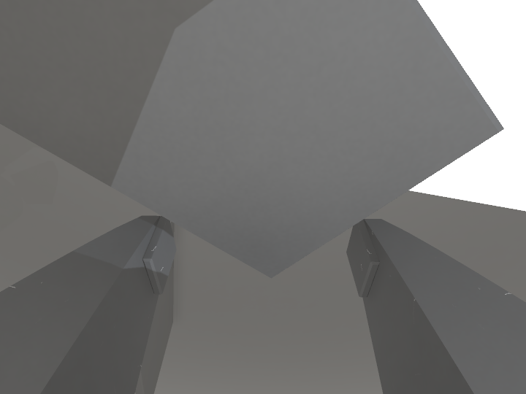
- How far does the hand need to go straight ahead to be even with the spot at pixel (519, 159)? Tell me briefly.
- 2.7 centimeters ahead.
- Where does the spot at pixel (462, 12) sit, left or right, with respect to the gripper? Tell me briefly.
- Confirmed: right.
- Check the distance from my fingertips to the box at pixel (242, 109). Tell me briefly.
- Looks like 5.5 centimeters.
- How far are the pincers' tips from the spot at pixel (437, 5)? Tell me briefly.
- 7.5 centimeters away.
